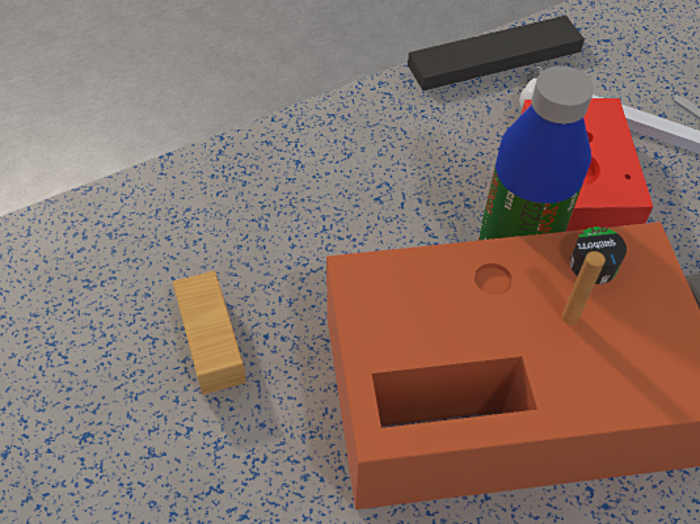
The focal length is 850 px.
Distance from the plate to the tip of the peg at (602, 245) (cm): 1.9 centimeters
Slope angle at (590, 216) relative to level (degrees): 90°
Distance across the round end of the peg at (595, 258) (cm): 0.9 centimeters
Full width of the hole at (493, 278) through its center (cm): 2.2 centimeters
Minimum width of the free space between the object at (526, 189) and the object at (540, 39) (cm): 15.2 centimeters
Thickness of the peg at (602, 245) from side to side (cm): 2.8 centimeters
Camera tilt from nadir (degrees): 36°
